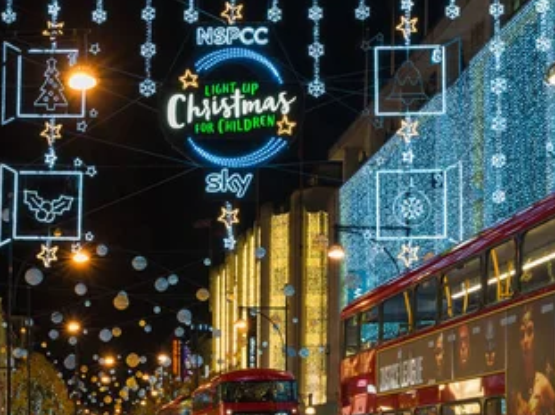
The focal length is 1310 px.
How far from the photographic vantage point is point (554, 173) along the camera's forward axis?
104 feet

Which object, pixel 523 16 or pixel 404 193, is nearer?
pixel 523 16

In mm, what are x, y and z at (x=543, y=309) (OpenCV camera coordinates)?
(2853, 1091, 14080)

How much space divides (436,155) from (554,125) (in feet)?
39.5

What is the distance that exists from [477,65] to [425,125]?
5.68m

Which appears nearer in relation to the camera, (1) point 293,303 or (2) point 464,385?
(2) point 464,385

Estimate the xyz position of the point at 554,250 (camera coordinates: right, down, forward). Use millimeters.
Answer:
(2945, 456, 13995)

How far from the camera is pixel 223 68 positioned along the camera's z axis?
69.3 ft

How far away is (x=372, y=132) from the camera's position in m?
62.2

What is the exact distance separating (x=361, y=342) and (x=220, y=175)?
13.3 ft

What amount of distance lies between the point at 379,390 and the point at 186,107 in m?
5.45

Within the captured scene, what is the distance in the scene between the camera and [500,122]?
35.3m

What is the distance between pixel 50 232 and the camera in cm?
2828

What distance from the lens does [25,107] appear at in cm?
2237

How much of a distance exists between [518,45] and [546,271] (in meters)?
21.8

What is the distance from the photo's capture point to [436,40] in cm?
4651

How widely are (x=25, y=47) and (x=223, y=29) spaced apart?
4.31 metres

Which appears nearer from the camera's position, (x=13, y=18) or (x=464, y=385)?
(x=464, y=385)

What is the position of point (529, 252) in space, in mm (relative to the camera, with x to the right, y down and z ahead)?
(2818, 500, 14720)

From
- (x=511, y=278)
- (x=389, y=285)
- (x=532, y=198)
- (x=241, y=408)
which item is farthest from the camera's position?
(x=241, y=408)

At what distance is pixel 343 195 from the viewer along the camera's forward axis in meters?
64.1

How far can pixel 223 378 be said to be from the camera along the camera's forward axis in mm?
41699

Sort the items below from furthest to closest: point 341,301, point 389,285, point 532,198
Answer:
point 341,301 → point 532,198 → point 389,285
